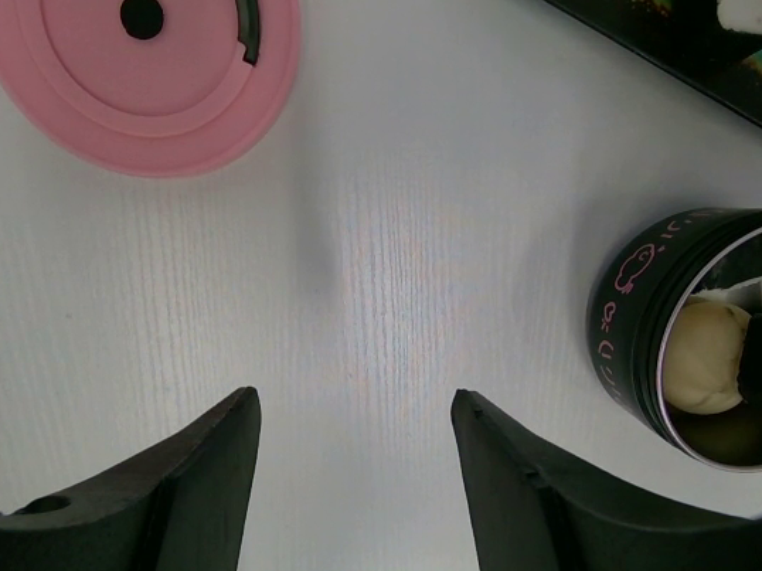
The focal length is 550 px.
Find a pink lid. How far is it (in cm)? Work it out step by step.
Position in the image: (156, 81)
Endpoints: (2, 82), (291, 82)
Size in pixels = 291 − 2 = 289 px
True size ≈ 11.2 cm
Depth = focal length × true size ÷ size in pixels = 550 × 11.2 ÷ 289 = 21.3 cm
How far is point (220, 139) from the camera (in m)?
0.232
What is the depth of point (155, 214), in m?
0.248
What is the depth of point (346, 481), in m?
0.298
